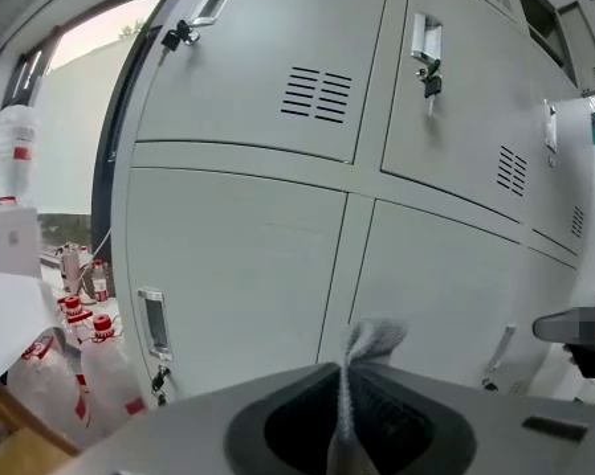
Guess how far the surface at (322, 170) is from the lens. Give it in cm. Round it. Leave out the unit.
20
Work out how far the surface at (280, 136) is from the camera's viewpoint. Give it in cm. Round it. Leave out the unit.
20
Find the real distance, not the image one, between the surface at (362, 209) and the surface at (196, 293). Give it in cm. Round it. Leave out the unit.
21
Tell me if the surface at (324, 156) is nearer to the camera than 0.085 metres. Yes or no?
no
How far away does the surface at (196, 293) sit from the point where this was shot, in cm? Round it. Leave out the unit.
22
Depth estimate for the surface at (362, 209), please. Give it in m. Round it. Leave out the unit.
0.20
